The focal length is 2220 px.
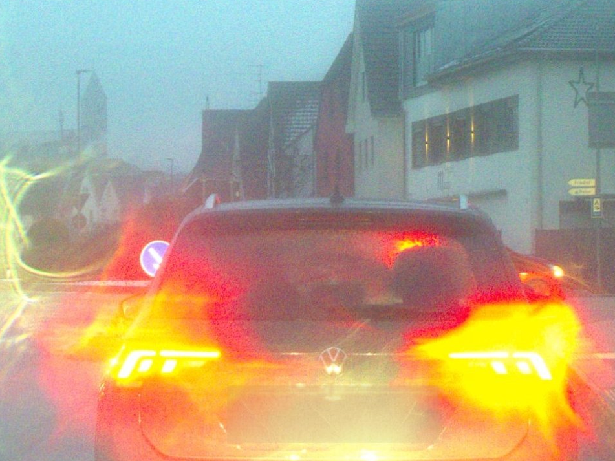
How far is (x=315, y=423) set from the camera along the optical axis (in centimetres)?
764

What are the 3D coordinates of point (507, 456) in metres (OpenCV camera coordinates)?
(0.69, 0.77, 7.65)

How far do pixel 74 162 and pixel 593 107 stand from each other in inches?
1779

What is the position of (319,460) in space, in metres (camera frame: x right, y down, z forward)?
(0.04, 0.79, 7.68)

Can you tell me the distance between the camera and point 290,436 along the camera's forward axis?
764 centimetres

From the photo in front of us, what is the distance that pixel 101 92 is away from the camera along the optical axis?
25827mm

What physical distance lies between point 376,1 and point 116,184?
1831 cm

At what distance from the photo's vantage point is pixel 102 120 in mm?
25794

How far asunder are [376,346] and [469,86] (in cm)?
6990

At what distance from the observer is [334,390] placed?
25.2ft

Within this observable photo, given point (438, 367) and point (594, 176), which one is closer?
point (438, 367)

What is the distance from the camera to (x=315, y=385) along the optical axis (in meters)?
7.70

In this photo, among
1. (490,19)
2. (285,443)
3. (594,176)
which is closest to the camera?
(285,443)

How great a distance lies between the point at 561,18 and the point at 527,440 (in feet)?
219

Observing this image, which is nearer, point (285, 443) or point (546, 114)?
point (285, 443)

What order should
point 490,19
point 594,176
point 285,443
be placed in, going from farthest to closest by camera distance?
point 490,19 → point 594,176 → point 285,443

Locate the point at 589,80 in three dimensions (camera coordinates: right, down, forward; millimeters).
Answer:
(8808, -4656, 69306)

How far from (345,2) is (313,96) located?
1.13 feet

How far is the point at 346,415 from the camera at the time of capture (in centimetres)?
765

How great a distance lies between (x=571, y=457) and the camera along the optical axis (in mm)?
7652

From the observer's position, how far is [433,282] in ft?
25.5

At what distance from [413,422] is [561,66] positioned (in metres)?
62.2
